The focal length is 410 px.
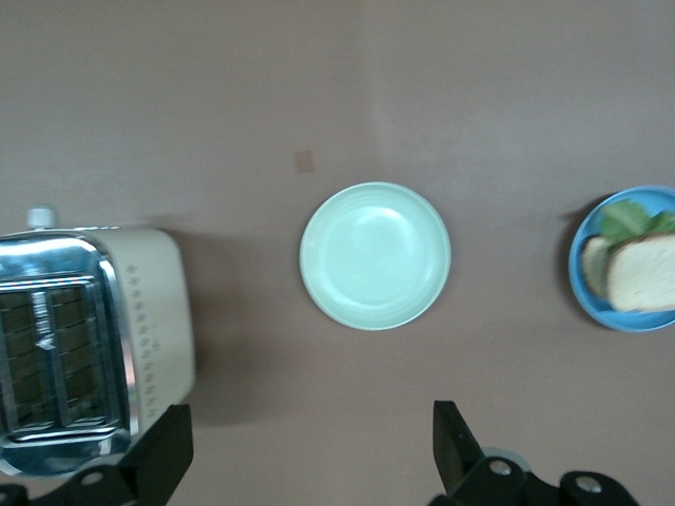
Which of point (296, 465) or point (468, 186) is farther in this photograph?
point (296, 465)

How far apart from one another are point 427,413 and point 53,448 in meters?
0.456

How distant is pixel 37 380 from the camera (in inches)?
15.89

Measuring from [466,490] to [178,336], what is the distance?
1.574 feet

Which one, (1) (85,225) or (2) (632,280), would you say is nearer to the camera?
(2) (632,280)

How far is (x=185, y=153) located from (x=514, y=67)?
0.462m

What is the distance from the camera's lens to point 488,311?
1.900 feet

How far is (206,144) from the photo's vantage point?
21.89 inches

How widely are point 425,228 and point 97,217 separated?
0.454 meters

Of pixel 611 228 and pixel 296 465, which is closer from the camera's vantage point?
pixel 611 228

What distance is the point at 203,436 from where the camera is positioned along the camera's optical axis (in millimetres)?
596

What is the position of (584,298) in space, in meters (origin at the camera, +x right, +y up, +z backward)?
(0.338, -0.057, -0.562)

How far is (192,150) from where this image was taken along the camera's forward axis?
0.557 meters

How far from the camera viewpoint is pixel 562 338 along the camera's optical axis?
22.97 inches

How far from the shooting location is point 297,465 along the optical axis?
1.970 ft

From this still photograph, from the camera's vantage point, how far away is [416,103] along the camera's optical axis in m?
0.552

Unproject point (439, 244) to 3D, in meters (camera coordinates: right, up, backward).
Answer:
(0.134, 0.018, -0.555)
